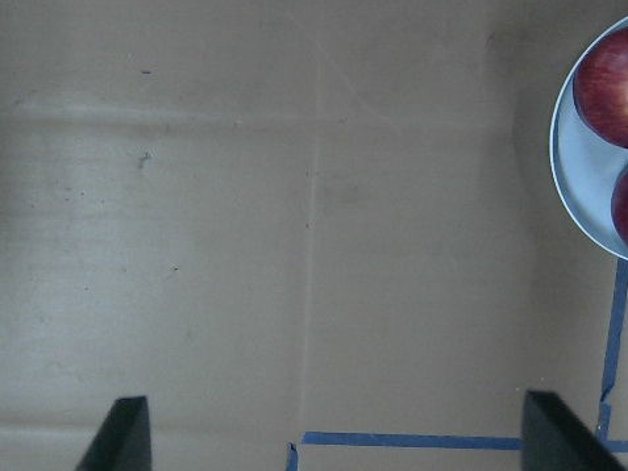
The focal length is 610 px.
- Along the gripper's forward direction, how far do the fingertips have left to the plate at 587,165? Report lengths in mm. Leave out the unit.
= 276
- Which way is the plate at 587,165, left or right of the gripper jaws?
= right
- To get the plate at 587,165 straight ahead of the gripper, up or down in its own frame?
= up
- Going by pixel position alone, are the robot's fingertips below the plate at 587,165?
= yes
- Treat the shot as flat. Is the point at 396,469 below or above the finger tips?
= below
